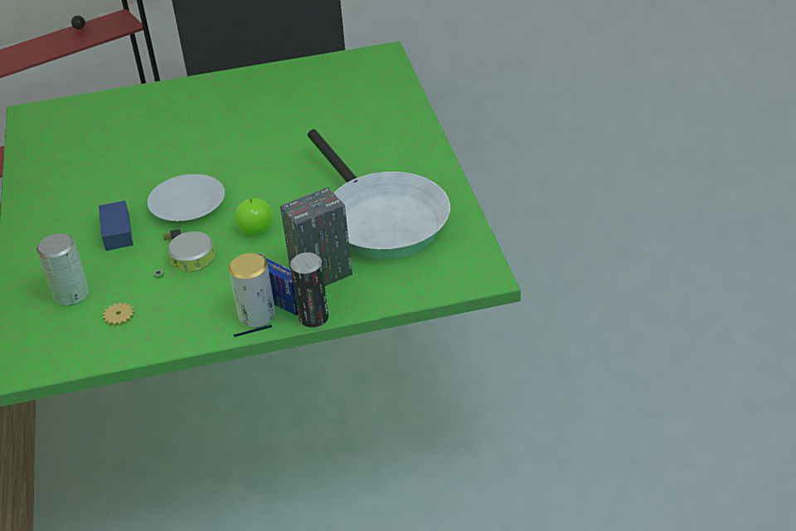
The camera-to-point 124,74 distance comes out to 387 centimetres.
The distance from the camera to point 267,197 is 226 centimetres.
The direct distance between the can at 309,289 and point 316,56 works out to 94 centimetres.
